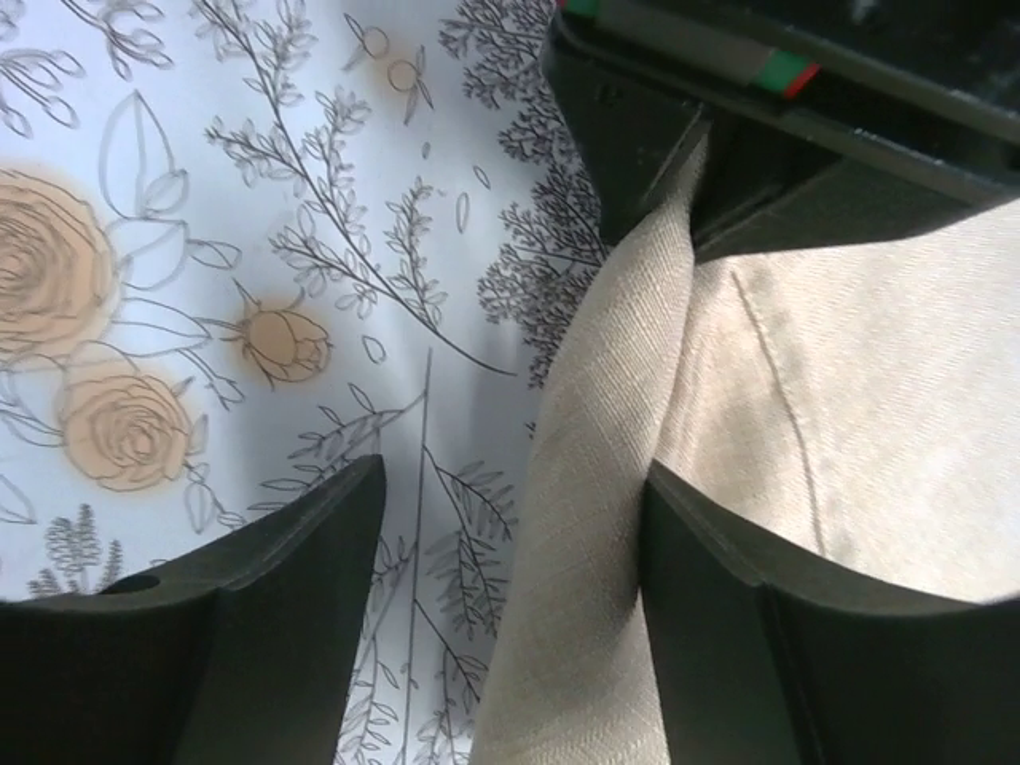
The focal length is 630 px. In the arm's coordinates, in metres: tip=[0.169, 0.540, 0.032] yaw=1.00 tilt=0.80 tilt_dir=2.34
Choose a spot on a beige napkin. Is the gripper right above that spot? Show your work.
Beige napkin: pixel (831, 391)
Where the gripper would land: (494, 459)
Error right in the image: about 0.098 m
Error up in the image: about 0.016 m
Image right, in the arm's axes = (cos(yaw), sin(yaw)) = (cos(1.00), sin(1.00)) = (0.540, 0.841)
Image up, in the arm's axes = (-sin(yaw), cos(yaw)) = (-0.841, 0.540)
Move = error right * image right + error up * image up = 0.098 * (0.540, 0.841) + 0.016 * (-0.841, 0.540) = (0.039, 0.091) m
Target = tip + move = (0.169, 0.540) + (0.039, 0.091) = (0.208, 0.631) m
Length of the move = sqrt(0.039^2 + 0.091^2) = 0.099 m
Lined up (within 0.02 m)? 0.099 >= 0.02, so no
